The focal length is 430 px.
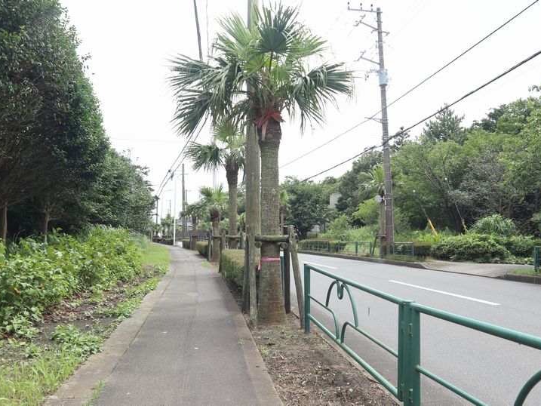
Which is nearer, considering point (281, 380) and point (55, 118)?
point (281, 380)

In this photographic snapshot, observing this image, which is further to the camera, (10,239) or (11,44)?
(10,239)

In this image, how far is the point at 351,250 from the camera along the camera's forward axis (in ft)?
93.9

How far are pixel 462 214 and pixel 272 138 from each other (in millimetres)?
25517

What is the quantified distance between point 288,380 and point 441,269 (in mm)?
14421

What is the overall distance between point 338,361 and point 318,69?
4.28m

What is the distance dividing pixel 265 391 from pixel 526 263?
683 inches

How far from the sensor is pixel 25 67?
7954 mm

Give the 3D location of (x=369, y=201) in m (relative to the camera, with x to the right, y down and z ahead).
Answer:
(8.03, -0.09, 35.22)

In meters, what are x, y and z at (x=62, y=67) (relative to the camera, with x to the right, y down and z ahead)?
(-4.23, -2.75, 8.87)

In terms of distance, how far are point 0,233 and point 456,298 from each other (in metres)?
12.3

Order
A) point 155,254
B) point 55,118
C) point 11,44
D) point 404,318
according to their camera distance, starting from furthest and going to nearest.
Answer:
point 155,254, point 55,118, point 11,44, point 404,318

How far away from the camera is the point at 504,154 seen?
21999mm

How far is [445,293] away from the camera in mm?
9773

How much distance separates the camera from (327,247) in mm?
32279

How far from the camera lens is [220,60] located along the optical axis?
6991 mm

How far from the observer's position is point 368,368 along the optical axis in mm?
3790

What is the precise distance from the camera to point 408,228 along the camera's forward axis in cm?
3245

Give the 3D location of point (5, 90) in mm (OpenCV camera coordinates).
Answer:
(-4573, -1949, 7549)

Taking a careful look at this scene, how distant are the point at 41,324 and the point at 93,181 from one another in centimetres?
649

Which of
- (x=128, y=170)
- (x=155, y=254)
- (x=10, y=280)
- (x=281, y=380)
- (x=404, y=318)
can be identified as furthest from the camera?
(x=155, y=254)

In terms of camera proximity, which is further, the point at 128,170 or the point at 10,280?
the point at 128,170

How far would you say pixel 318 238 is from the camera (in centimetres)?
3840
